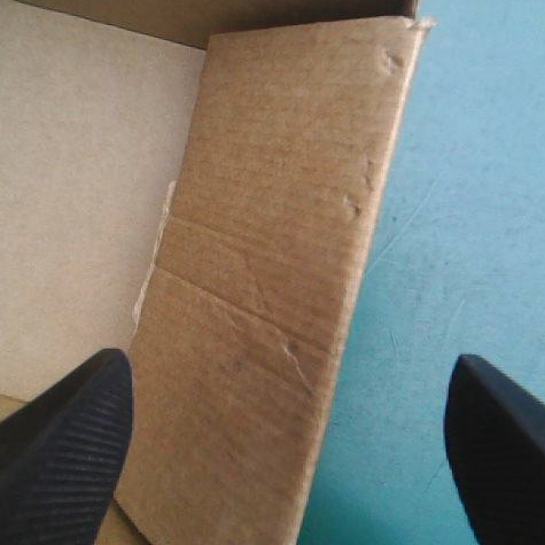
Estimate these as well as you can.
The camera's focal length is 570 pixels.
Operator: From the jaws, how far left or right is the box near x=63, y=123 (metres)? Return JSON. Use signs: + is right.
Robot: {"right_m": -0.101}
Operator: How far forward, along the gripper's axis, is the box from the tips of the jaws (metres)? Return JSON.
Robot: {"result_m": 0.158}
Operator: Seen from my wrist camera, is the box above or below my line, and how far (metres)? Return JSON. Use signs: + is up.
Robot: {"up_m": 0.033}
